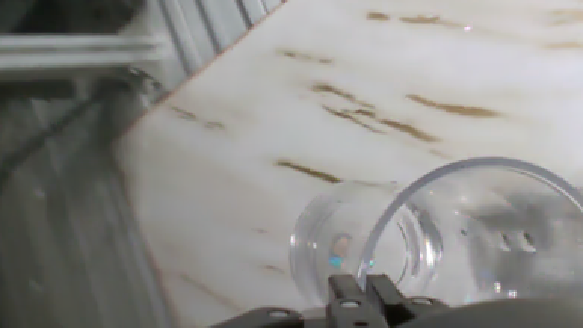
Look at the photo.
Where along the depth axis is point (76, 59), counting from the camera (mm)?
608 millimetres
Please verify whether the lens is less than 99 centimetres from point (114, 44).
yep
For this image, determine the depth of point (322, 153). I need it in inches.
23 inches
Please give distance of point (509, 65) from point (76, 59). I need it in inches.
15 inches
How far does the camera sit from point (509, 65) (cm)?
48 centimetres
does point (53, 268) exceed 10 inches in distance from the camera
yep
